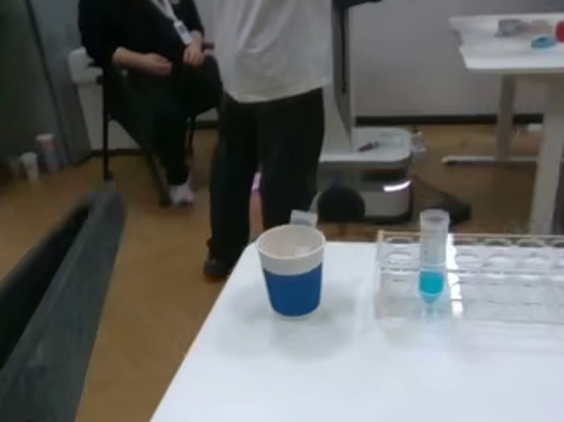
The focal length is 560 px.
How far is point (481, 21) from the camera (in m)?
2.446
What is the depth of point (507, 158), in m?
2.870
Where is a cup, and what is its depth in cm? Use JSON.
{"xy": [293, 244], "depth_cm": 65.1}
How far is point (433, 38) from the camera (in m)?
3.399
